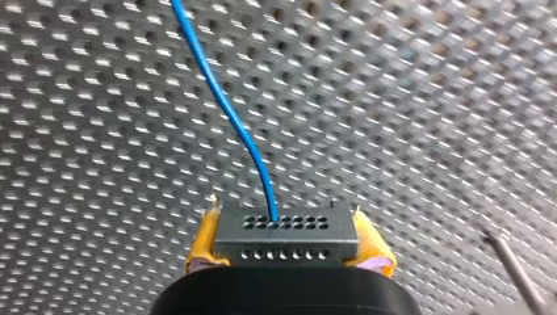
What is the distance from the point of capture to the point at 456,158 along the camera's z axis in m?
0.30

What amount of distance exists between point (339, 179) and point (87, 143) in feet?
0.62

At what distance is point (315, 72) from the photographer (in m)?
0.26

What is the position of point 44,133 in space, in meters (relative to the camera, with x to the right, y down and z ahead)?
(-0.167, -0.025, 0.281)

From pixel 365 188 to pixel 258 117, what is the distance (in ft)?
0.34

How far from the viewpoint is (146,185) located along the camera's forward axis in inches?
12.07

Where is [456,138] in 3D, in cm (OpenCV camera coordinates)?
(12.8, -2.2, 28.8)

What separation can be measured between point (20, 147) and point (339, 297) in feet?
0.96

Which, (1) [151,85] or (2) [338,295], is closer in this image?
(2) [338,295]

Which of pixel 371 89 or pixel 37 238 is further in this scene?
pixel 37 238

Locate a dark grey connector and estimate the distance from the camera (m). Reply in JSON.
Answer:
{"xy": [285, 239], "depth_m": 0.111}

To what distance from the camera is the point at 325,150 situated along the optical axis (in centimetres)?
29.3

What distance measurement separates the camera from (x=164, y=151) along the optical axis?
0.29 metres

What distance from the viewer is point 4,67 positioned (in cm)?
25.5

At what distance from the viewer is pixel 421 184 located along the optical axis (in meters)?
0.31

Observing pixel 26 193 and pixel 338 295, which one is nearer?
pixel 338 295

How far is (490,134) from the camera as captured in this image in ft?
0.94

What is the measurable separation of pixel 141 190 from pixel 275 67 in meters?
0.14
